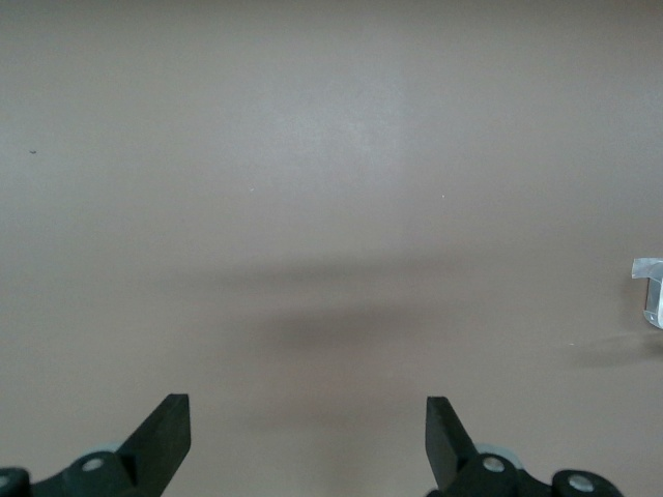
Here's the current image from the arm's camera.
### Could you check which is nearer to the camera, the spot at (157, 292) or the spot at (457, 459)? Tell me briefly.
The spot at (457, 459) is closer.

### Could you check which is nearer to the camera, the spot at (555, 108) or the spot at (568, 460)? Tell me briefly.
The spot at (555, 108) is closer.

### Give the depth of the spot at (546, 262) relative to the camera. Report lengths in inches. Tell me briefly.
About 23.3 in.

